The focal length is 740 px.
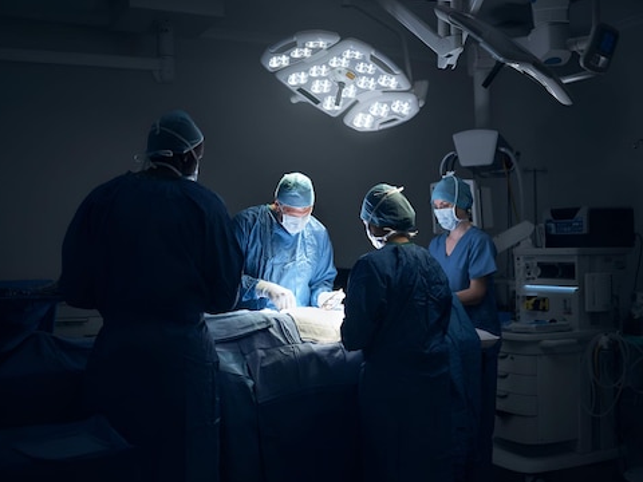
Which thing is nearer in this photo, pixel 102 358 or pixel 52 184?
pixel 102 358

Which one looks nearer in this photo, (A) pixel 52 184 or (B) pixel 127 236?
(B) pixel 127 236

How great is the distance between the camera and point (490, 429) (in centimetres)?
274

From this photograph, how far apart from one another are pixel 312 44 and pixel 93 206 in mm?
948

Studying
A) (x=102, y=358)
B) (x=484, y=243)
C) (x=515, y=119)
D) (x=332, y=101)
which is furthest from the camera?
(x=515, y=119)

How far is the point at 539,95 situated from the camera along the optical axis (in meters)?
4.76

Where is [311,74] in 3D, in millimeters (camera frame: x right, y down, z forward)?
(-36, -603, 2667)

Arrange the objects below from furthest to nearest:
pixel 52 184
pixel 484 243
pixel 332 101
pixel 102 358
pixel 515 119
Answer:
pixel 515 119
pixel 52 184
pixel 484 243
pixel 332 101
pixel 102 358

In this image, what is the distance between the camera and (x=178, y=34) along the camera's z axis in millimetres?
4078

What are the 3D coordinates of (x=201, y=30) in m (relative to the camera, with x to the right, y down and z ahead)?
(-0.64, -1.13, 3.96)

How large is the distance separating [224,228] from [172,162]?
0.28 meters

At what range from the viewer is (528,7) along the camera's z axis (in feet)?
12.1

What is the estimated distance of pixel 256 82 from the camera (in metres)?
4.44

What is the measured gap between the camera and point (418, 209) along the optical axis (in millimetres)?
5022

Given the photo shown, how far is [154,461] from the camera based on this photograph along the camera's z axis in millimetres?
1962

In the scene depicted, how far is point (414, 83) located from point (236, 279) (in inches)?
55.5

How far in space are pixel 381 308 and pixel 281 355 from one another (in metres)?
0.35

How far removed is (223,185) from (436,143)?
1585mm

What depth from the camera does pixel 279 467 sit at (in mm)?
2304

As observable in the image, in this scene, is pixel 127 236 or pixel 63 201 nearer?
pixel 127 236

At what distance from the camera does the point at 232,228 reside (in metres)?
2.15

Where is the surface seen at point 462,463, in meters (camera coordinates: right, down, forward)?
(0.48, 0.76, 2.52)

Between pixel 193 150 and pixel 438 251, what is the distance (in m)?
1.67
